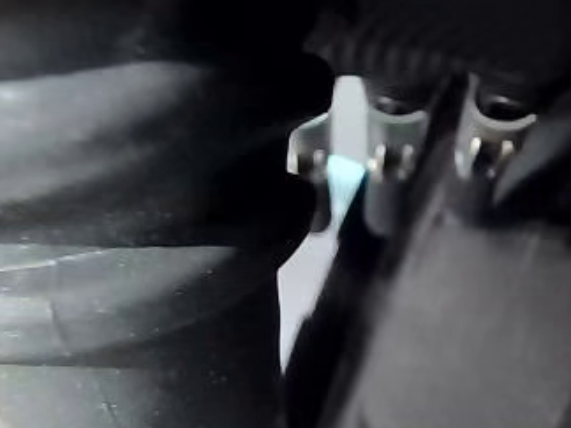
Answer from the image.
Input: Can you see whether pixel 30,289 or pixel 386,99 is farther from the camera?
Output: Pixel 386,99
Input: How far are pixel 533,44 and pixel 259,360 from each other, in cm?
Output: Approx. 6.4 cm
Input: Estimate the distance between the camera and pixel 219,337. Report lengths in cm.
Output: Approx. 7.4 cm
Input: What is the distance between pixel 386,99 and pixel 111,370, measured point to point, in cm?
Output: Approx. 9.4 cm
Input: how far away is pixel 268,361 from pixel 219,337
Report lengths in cm.
Output: Approx. 1.3 cm
Input: Find the distance between pixel 111,370 and the camera. Report lengths in cm.
Output: Approx. 7.1 cm
